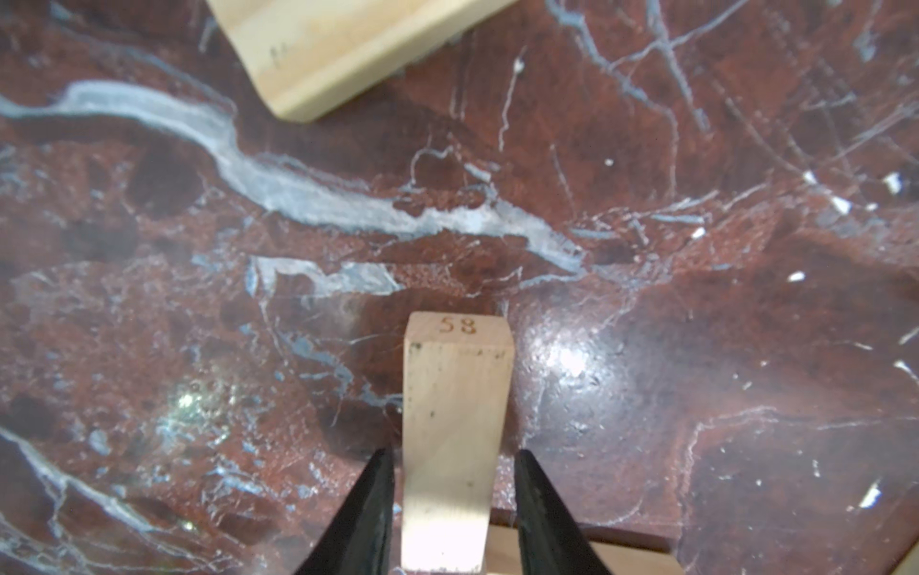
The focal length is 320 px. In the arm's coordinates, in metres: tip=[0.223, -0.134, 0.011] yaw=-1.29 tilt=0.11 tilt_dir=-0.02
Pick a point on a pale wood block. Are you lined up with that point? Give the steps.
Pale wood block: at (457, 348)
Where the gripper would land: (455, 473)
Offset right in the image ≈ 0.000 m
Offset up in the image ≈ 0.044 m
Image right, in the arm's axes = (cos(yaw), sin(yaw)) = (cos(-1.29), sin(-1.29)) = (0.277, -0.961)
Image up, in the arm's axes = (-sin(yaw), cos(yaw)) = (0.961, 0.277)
Move = offset right × image right + offset up × image up = 0.000 × (0.277, -0.961) + 0.044 × (0.961, 0.277) = (0.042, 0.012) m
New position = tip + move = (0.223, -0.134) + (0.042, 0.012) = (0.265, -0.122) m
Length of the move = √(0.042² + 0.012²) = 0.044 m
Lined up (within 0.02 m)? 0.044 ≥ 0.02, so no
